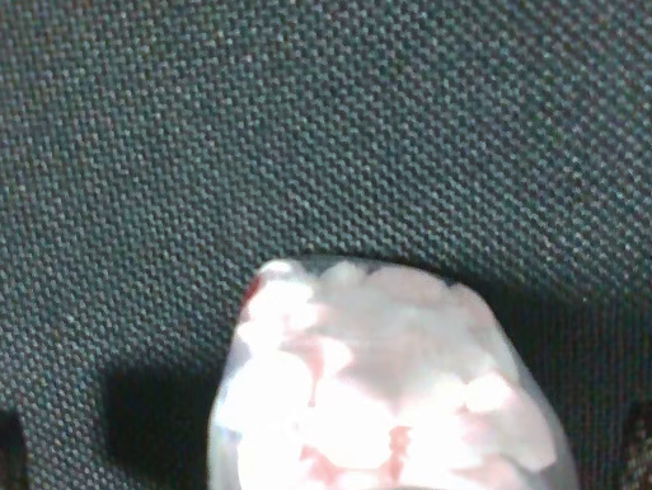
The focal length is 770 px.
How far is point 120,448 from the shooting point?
147 mm

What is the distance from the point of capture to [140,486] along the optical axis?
15.0 cm

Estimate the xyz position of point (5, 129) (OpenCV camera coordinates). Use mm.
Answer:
(-54, -20, 131)

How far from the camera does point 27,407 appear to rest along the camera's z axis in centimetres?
14.5

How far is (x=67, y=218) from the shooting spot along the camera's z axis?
0.136 metres

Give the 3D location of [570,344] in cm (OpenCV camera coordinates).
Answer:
(4.5, 1.8, 14.4)

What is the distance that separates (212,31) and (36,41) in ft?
0.096

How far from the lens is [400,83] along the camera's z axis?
13.1 centimetres

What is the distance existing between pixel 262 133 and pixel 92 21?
33mm

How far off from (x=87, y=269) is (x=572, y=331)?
0.089 metres

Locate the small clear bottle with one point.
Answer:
[385, 390]

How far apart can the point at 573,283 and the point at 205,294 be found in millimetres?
66

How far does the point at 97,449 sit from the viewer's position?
0.484 feet

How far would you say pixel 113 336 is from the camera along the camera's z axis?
142 millimetres

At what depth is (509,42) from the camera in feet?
0.426
